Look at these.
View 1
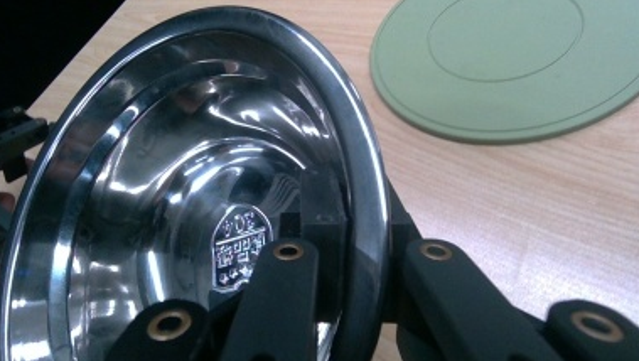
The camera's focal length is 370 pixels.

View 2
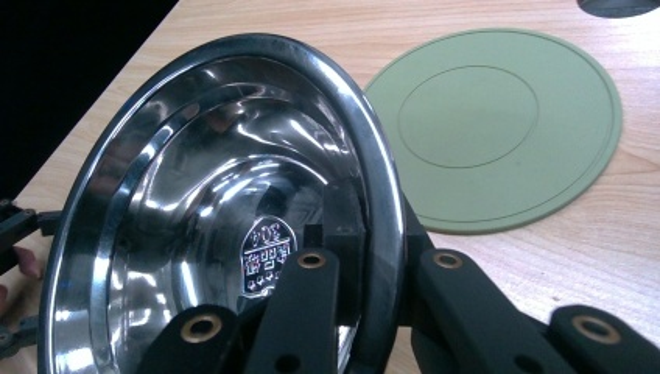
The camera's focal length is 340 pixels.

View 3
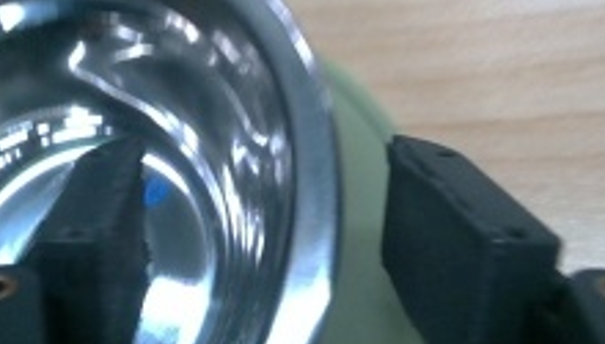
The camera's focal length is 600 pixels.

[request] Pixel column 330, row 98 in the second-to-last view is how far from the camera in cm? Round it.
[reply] About 10 cm
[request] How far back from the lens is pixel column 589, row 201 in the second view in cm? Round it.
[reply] About 17 cm
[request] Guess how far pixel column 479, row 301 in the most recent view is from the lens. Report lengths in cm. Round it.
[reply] About 8 cm
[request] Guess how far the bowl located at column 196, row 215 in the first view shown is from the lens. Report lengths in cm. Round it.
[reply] About 18 cm
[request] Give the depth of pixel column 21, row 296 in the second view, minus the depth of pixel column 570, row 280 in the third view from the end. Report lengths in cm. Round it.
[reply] 15 cm
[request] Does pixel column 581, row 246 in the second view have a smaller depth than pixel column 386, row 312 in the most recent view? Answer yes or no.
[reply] No
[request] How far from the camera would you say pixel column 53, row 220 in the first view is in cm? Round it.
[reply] About 16 cm
